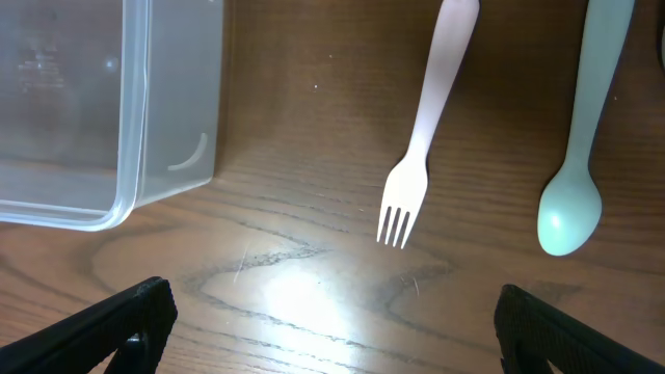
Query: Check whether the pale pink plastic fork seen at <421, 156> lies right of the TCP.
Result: Yes
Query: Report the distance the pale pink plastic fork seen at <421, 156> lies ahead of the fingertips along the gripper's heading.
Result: Around 5.1 inches
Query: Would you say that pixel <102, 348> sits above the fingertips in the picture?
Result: No
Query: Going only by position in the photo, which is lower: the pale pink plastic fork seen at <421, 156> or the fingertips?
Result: The fingertips
